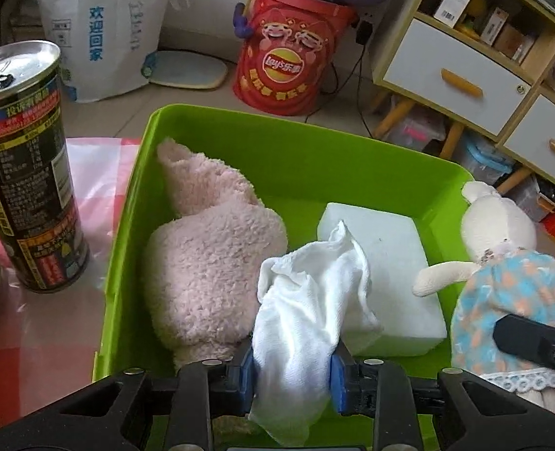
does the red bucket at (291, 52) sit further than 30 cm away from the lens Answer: yes
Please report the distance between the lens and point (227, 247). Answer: 15.9 cm
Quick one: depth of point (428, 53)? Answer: 74.0 cm
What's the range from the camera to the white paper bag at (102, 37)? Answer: 72.1 cm
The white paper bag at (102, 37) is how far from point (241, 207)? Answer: 81.7 cm
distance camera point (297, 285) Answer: 14.3 cm
